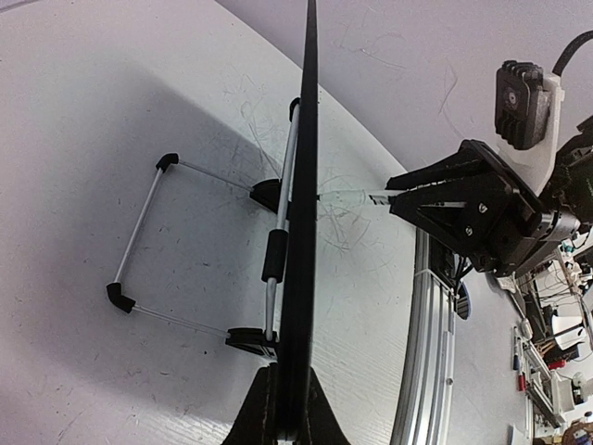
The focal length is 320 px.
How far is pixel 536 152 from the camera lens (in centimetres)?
16.2

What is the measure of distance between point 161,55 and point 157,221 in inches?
10.04

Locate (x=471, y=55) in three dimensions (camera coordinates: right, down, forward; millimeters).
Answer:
(356, -315, 489)

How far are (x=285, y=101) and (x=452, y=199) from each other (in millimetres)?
367

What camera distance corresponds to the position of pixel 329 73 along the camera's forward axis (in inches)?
24.31

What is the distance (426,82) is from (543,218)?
0.50 metres

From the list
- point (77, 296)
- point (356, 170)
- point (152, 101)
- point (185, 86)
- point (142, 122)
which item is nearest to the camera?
point (77, 296)

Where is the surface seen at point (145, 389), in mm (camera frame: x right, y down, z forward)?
(-103, 124, 187)

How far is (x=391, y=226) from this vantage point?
0.49 meters

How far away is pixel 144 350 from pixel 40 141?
0.20m

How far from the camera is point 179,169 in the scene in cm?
30.2

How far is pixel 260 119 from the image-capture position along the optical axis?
42.4cm

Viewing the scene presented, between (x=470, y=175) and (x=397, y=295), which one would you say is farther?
(x=397, y=295)

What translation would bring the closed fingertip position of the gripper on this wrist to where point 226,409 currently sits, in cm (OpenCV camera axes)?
(-4.9, 10.0, 12.0)

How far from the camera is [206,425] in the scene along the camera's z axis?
0.20m

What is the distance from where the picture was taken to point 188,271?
0.842ft

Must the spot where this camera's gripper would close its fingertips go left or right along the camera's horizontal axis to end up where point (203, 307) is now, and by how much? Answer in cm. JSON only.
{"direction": "left", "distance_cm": 7.1}

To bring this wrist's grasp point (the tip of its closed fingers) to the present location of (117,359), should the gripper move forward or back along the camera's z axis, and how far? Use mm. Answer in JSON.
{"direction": "forward", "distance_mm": 93}

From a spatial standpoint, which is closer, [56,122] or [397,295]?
[56,122]

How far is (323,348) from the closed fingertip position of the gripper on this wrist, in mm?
222

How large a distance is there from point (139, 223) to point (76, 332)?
10.5 centimetres

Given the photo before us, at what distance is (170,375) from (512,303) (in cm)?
91.9

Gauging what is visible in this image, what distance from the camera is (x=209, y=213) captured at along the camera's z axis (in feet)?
0.98

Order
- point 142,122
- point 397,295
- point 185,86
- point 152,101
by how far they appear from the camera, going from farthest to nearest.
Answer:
point 397,295 → point 185,86 → point 152,101 → point 142,122

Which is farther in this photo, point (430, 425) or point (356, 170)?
point (356, 170)

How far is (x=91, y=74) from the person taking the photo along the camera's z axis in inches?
11.17

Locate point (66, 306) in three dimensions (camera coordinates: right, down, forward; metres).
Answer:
(-0.159, 0.064, 0.181)
